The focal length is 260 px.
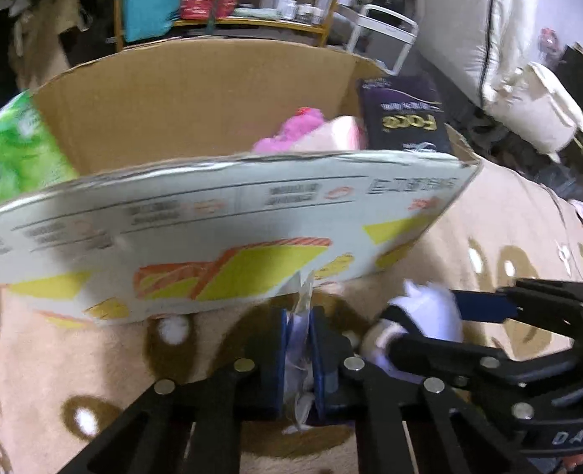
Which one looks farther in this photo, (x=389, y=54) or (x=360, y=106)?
(x=389, y=54)

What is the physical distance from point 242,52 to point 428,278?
23.4cm

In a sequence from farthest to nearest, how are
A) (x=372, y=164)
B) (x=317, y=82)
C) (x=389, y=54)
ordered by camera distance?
(x=389, y=54), (x=317, y=82), (x=372, y=164)

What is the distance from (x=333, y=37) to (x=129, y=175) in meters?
0.99

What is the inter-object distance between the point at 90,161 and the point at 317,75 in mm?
205

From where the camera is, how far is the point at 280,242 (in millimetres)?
103

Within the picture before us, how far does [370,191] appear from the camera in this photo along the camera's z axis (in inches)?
3.56

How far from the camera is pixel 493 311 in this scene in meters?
0.12

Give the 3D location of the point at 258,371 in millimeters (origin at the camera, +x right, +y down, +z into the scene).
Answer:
(-11, 43, 76)

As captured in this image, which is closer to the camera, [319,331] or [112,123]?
[319,331]

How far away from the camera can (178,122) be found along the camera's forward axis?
0.584 feet

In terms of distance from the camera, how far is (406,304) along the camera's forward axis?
4.49 inches

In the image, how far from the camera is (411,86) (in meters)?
0.12

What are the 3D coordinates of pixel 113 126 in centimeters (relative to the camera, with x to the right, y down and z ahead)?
(-14.0, -8.8, 15.5)

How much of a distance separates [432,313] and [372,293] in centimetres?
7.3

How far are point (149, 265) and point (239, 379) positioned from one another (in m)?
0.05

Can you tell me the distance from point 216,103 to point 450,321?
0.21m

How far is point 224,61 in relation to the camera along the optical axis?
0.493 feet

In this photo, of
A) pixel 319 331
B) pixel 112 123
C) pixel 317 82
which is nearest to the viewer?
pixel 319 331

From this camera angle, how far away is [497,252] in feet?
0.81

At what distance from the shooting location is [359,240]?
0.413ft

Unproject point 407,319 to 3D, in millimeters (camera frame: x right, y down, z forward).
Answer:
(54, 39, 109)

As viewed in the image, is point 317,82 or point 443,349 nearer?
point 443,349
